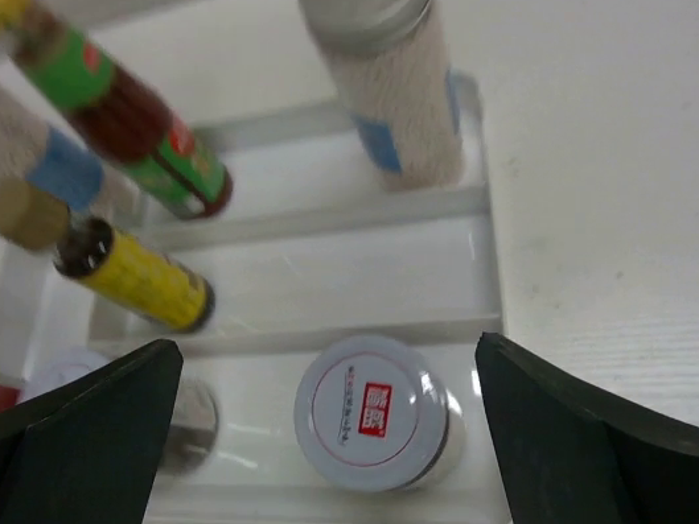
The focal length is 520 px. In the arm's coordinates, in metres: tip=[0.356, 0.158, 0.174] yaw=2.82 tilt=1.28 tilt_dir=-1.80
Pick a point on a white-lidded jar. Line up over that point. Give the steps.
White-lidded jar: pixel (378, 421)
Spot straight below the gripper: (381, 388)
Error right in the picture ≈ -0.002 m
Error up in the picture ≈ -0.013 m
Picture right, in the arm's axes = (cos(yaw), sin(yaw)) = (cos(2.82), sin(2.82)) = (-0.949, 0.316)
Picture up, in the arm's axes = (-sin(yaw), cos(yaw)) = (-0.316, -0.949)
Move = error right × picture right + error up × picture up = -0.002 × (-0.949, 0.316) + (-0.013) × (-0.316, -0.949) = (0.006, 0.012) m
New position = tip + move = (0.356, 0.158) + (0.006, 0.012) = (0.362, 0.170) m
Length of the move = √(0.006² + 0.012²) = 0.013 m
Lined up before the move (within 0.02 m)? 0.013 < 0.02, so yes
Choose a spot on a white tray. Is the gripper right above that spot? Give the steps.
White tray: pixel (317, 256)
Spot straight below the gripper: (381, 388)
Error right in the picture ≈ -0.064 m
Error up in the picture ≈ 0.110 m
Picture right, in the arm's axes = (cos(yaw), sin(yaw)) = (cos(2.82), sin(2.82)) = (-0.949, 0.316)
Picture up, in the arm's axes = (-sin(yaw), cos(yaw)) = (-0.316, -0.949)
Move = error right × picture right + error up × picture up = -0.064 × (-0.949, 0.316) + 0.110 × (-0.316, -0.949) = (0.026, -0.125) m
New position = tip + move = (0.356, 0.158) + (0.026, -0.125) = (0.382, 0.033) m
Length of the move = √(0.026² + (-0.125)²) = 0.128 m
Lined up (within 0.02 m)? 0.128 ≥ 0.02, so no
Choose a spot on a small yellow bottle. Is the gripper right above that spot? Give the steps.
Small yellow bottle: pixel (99, 256)
Spot straight below the gripper: (381, 388)
Error right in the picture ≈ -0.144 m
Error up in the picture ≈ 0.074 m
Picture right, in the arm's axes = (cos(yaw), sin(yaw)) = (cos(2.82), sin(2.82)) = (-0.949, 0.316)
Picture up, in the arm's axes = (-sin(yaw), cos(yaw)) = (-0.316, -0.949)
Move = error right × picture right + error up × picture up = -0.144 × (-0.949, 0.316) + 0.074 × (-0.316, -0.949) = (0.113, -0.116) m
New position = tip + move = (0.356, 0.158) + (0.113, -0.116) = (0.469, 0.042) m
Length of the move = √(0.113² + (-0.116)²) = 0.162 m
Lined up (within 0.02 m)? 0.162 ≥ 0.02, so no
